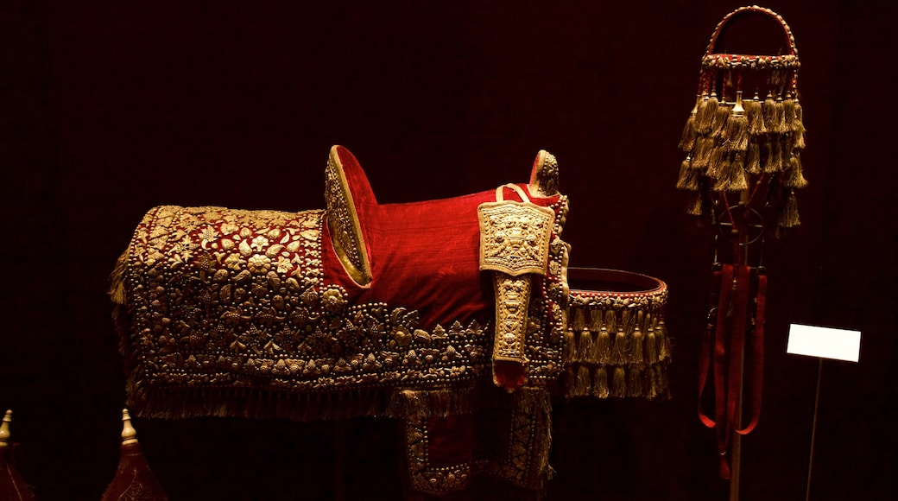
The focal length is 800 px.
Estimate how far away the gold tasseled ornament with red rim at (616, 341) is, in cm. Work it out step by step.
Opposite edges: (616, 270), (616, 398)
Actual size: about 32.6 cm
Size in pixels = 398 - 270 = 128 px
Depth = focal length * actual size / size in pixels = 800 * 32.6 / 128 = 203.8 cm
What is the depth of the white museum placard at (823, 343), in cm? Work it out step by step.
Opposite edges: (787, 338), (860, 347)
Actual size: about 19.5 cm
Size in pixels = sqrt((860 - 787)^2 + (347 - 338)^2) = 74 px
Depth = focal length * actual size / size in pixels = 800 * 19.5 / 74 = 210.8 cm
